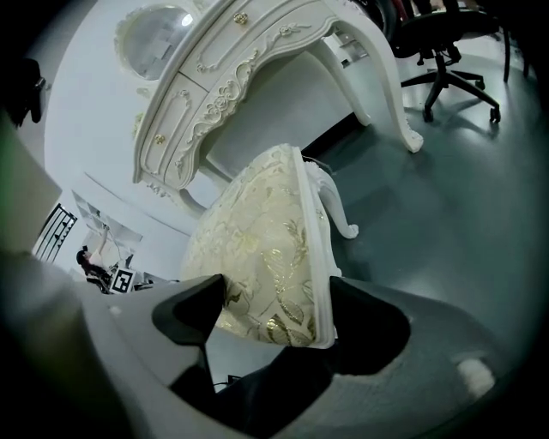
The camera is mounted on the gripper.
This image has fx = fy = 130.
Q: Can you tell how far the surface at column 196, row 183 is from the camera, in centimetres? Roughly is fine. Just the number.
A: 90
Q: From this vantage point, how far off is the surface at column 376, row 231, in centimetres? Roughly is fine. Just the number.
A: 40
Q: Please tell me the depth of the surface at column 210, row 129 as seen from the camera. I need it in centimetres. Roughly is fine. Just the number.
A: 32
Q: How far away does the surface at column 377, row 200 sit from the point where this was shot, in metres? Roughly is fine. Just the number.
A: 0.43
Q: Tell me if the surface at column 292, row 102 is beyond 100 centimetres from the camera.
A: No
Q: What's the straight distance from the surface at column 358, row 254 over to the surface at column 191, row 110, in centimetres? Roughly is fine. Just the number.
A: 71
